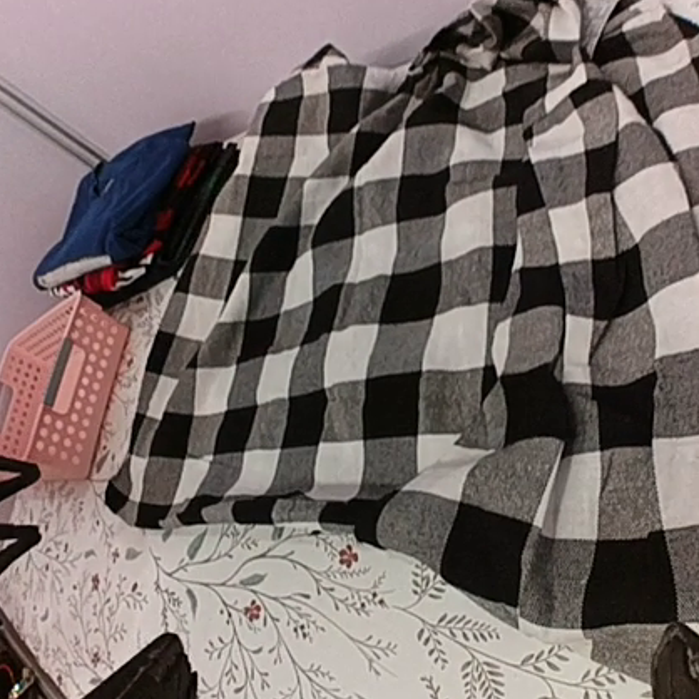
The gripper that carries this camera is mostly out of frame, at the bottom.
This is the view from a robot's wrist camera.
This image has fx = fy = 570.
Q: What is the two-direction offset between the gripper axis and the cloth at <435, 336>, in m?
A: Go 0.013 m to the right and 0.039 m down.
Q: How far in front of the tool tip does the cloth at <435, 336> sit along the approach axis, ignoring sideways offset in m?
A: 0.261 m more.
